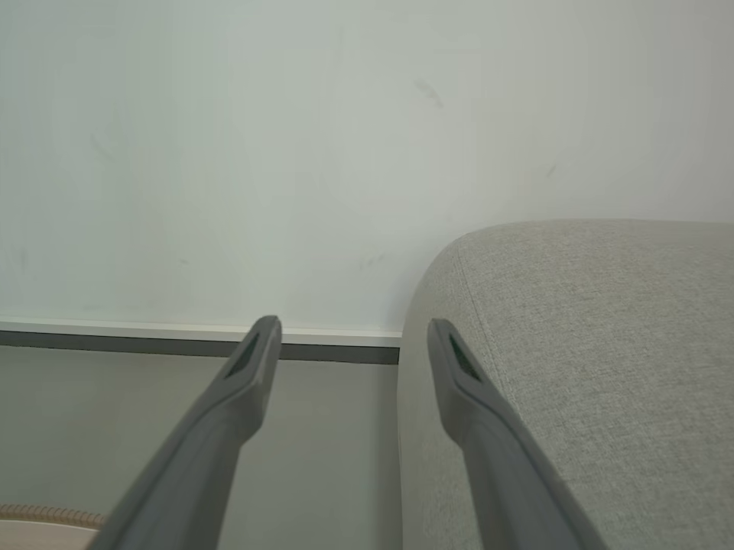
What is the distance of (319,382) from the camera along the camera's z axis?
2.053ft

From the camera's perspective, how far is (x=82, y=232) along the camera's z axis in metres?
0.549

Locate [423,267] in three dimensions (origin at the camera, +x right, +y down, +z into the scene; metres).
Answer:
(0.084, -0.011, 0.562)

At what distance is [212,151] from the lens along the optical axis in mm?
482

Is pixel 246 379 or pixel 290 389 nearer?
pixel 246 379

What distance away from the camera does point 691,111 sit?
437mm

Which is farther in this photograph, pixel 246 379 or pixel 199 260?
pixel 199 260

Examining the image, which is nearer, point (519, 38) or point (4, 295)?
point (519, 38)

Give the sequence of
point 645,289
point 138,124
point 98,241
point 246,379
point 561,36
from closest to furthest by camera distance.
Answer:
point 246,379 < point 645,289 < point 561,36 < point 138,124 < point 98,241

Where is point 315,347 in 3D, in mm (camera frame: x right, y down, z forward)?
(-93, 128, 645)

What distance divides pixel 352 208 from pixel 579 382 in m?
0.383

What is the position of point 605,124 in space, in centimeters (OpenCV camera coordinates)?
(28.4, -18.0, 45.0)

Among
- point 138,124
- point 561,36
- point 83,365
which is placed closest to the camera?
point 561,36

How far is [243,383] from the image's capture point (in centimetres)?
8.0

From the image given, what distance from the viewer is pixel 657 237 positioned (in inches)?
11.72

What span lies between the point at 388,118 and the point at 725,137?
0.414 meters

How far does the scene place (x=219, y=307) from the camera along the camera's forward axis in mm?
614

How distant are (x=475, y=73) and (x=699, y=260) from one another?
11.73 inches

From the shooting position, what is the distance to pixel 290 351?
65.1cm

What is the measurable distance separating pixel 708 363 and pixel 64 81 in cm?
66.5

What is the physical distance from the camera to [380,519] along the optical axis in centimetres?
43.7

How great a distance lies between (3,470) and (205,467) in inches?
26.58

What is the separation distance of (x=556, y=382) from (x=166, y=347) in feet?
2.189
